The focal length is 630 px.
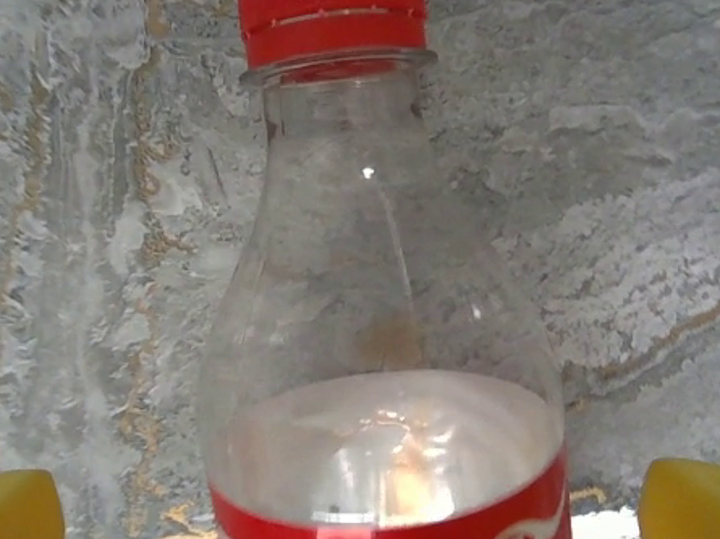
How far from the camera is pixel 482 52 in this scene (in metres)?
0.131

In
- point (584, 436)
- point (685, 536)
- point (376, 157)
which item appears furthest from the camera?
point (584, 436)

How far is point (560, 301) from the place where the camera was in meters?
0.139

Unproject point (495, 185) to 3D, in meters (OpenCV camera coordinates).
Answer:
(0.029, -0.018, 0.136)

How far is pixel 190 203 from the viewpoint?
143 millimetres

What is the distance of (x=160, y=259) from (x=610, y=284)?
101 millimetres

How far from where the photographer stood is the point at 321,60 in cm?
9.5

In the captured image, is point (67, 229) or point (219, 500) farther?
point (67, 229)

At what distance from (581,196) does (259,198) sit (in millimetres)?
70

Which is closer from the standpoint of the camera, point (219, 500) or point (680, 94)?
point (219, 500)

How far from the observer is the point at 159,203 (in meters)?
0.144

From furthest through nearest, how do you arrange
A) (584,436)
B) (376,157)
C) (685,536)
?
(584,436), (376,157), (685,536)

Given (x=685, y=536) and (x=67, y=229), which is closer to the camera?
(x=685, y=536)

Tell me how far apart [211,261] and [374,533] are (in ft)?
0.259

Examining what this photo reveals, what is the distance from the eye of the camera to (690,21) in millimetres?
127

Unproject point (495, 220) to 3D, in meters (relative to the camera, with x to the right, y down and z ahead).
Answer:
(0.029, -0.011, 0.137)

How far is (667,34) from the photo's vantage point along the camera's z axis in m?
0.127

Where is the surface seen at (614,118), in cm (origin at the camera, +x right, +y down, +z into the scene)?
(5.3, -3.1, 13.1)

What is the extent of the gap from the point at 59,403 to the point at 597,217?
135 mm

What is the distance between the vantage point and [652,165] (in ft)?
0.434

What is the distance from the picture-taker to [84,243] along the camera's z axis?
0.147 meters

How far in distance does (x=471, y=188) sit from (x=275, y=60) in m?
0.057
